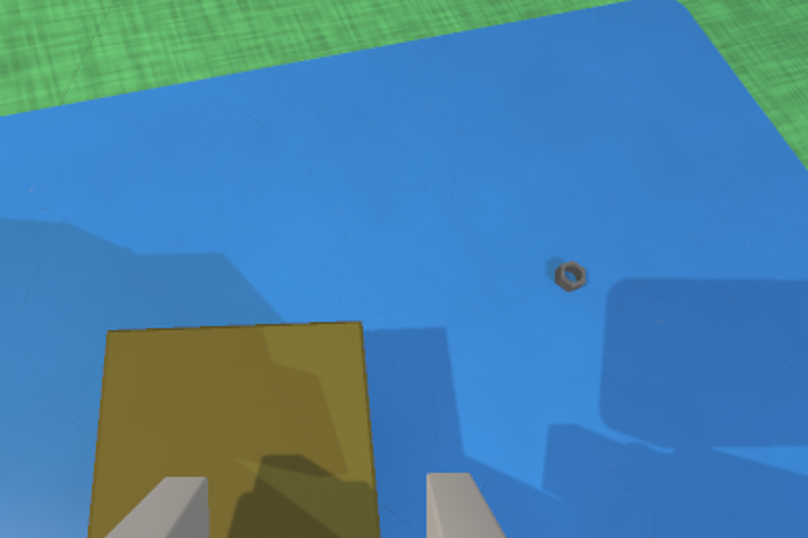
Distance from the claw tips to the cube at (254, 451) is estimated at 33 millimeters.
For the fingers to line up with the nut at (572, 270), the hand should shift 83 millimeters right.
Only counting the approach direction, the nut at (572, 270) is forward of the fingertip plane by 129 millimeters.
